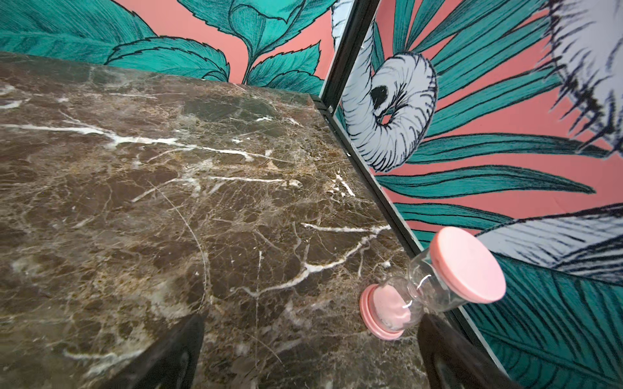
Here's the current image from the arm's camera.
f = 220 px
Is the target, the pink hourglass at pixel (435, 286), left or right of where the fingers are?
A) right B) left
Answer:
A) right
what's the forward distance to the pink hourglass at pixel (435, 286) from the fingertips along the gripper's pointing direction
A) 3.6 centimeters B) 5.2 centimeters
Answer:
A) 3.6 centimeters
